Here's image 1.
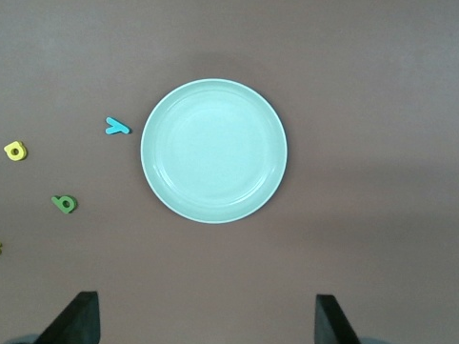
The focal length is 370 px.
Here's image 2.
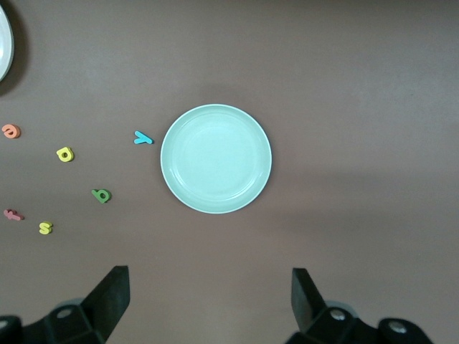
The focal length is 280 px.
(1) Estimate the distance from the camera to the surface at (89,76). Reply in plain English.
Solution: The scene depth at the surface at (89,76) is 494 mm.
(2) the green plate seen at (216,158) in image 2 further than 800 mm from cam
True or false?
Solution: false
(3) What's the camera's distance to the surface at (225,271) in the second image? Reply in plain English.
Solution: The range from the camera to the surface at (225,271) in the second image is 569 mm.
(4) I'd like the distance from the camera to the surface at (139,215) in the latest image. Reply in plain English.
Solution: The camera is separated from the surface at (139,215) in the latest image by 547 mm.
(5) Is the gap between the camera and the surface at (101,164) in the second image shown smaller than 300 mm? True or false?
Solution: false
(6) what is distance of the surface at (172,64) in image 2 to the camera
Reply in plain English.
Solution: The distance from the camera to the surface at (172,64) in image 2 comes out to 488 mm.
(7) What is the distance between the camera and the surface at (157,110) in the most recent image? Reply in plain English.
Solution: Measured from the camera, the surface at (157,110) in the most recent image is 505 mm away.
